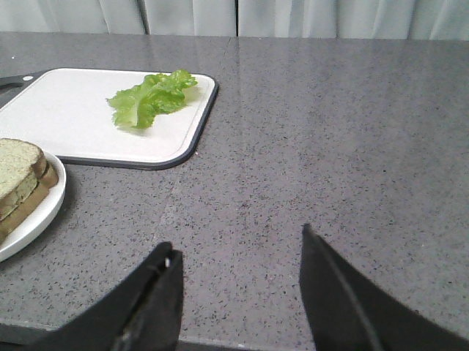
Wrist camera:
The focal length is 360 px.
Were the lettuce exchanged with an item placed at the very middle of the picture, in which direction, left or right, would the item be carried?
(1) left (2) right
1

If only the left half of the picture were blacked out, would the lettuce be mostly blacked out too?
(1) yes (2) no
1

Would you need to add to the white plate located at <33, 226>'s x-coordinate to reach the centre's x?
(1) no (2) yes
2

